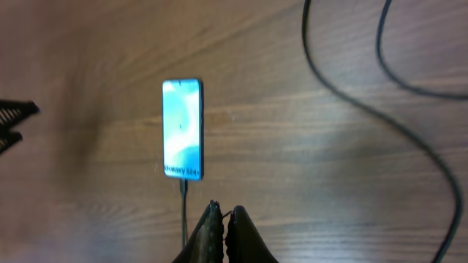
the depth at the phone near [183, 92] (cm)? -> 36.9
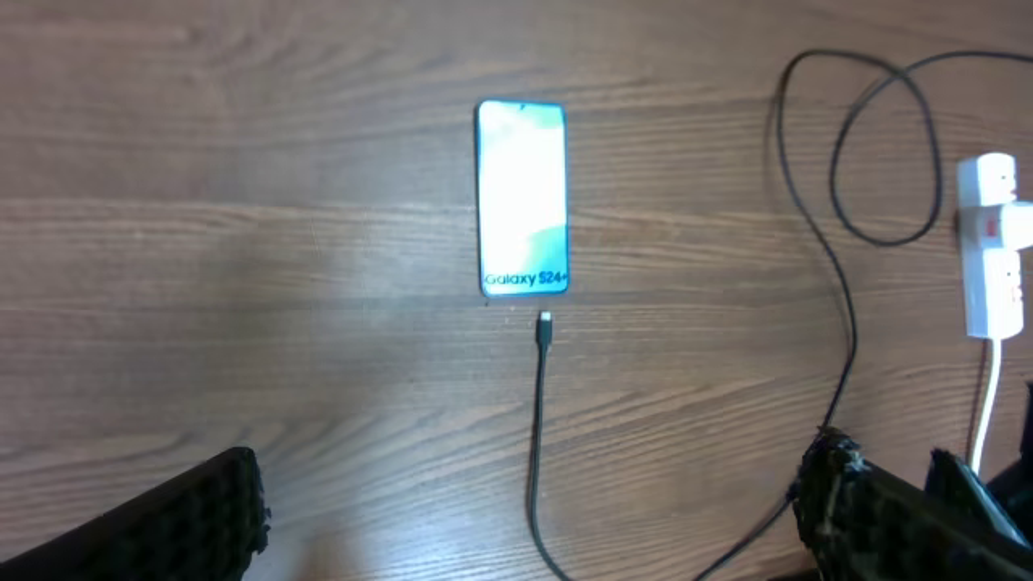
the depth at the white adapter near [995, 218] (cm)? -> 55.4
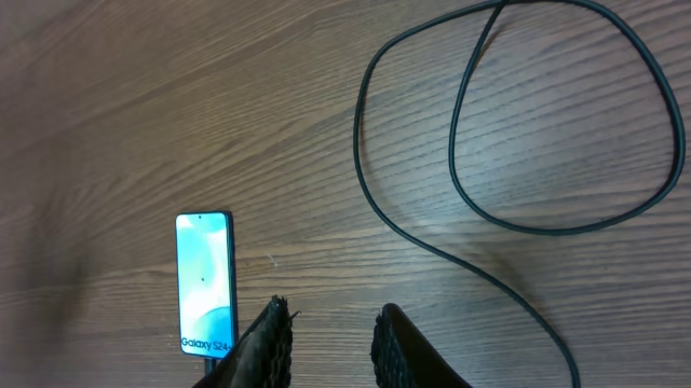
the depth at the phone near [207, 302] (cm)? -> 37.6
